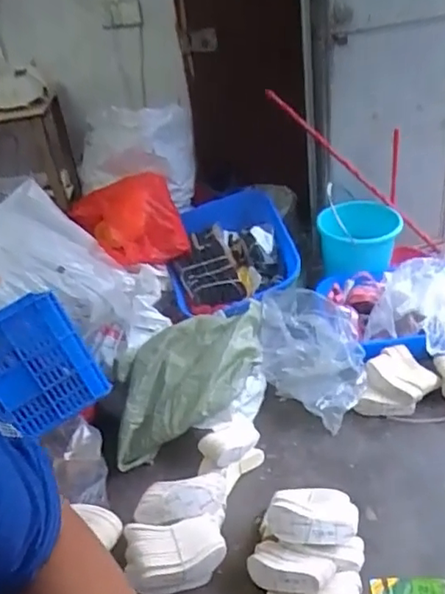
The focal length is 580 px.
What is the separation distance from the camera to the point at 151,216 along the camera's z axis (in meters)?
2.46

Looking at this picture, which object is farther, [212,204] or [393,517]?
[212,204]

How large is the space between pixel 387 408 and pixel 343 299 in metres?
0.61

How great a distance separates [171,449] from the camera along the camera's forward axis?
6.100 ft

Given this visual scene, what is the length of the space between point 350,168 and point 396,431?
122.5cm

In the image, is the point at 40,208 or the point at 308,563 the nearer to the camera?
the point at 308,563

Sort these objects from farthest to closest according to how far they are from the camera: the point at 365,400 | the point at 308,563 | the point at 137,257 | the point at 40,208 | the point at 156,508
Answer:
1. the point at 137,257
2. the point at 40,208
3. the point at 365,400
4. the point at 156,508
5. the point at 308,563

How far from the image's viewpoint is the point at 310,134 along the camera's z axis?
2.78 metres

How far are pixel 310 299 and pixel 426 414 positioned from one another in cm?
57.1

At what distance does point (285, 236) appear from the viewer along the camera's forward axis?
2587 mm

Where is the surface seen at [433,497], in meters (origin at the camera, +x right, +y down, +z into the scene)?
(0.637, 0.603, 1.697)

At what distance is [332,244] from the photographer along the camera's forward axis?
2651 mm

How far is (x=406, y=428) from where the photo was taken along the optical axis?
1935 millimetres

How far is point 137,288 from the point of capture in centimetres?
211.3

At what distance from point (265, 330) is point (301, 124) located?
3.455 feet

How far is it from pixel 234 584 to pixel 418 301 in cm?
120.9

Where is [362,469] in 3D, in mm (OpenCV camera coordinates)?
(445, 550, 1806)

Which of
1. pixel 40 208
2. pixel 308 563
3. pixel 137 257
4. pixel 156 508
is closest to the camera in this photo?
pixel 308 563

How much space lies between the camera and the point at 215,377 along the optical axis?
1862 mm

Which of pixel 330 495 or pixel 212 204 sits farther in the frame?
pixel 212 204

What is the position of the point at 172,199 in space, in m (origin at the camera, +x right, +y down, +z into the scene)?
(-0.234, -0.454, 2.770)

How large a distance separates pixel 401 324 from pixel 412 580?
1.00 m

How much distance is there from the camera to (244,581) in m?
1.46
